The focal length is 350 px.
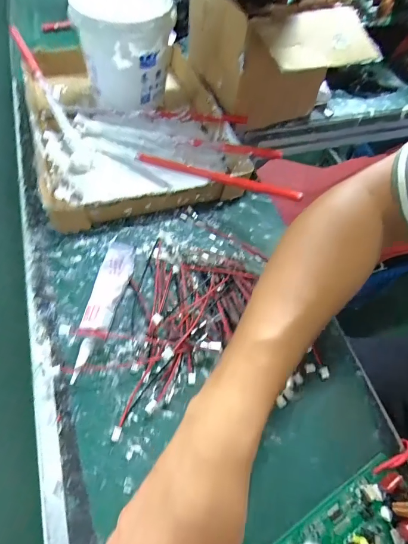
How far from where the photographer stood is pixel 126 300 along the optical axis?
0.344m

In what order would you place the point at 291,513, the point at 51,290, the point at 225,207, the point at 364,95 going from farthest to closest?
the point at 364,95 → the point at 225,207 → the point at 51,290 → the point at 291,513

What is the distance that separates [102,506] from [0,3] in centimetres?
93.2

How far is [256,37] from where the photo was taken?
0.399 metres

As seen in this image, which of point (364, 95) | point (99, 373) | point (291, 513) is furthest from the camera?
point (364, 95)

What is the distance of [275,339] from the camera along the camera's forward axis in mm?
218

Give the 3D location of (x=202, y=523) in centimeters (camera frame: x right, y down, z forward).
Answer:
(-0.1, 12.6, 17.4)

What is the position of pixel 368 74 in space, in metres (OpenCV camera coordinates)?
(0.256, -0.306, 0.537)

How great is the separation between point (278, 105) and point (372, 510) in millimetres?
623

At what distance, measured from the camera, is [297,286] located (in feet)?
0.799

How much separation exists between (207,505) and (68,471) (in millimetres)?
142

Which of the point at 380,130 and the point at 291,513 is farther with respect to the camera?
the point at 380,130

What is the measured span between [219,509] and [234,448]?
0.029 m

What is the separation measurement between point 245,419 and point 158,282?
188 mm

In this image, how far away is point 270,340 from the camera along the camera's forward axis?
0.218 metres

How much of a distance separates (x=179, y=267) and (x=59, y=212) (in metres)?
0.136

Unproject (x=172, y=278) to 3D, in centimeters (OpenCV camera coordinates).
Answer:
(-3.2, 0.6, 35.6)

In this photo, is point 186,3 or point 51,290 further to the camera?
point 186,3

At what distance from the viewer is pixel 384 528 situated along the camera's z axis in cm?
25.9

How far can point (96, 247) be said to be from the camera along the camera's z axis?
0.375m

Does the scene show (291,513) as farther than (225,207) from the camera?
No

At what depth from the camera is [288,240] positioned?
281 millimetres

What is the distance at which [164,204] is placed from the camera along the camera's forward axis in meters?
0.395
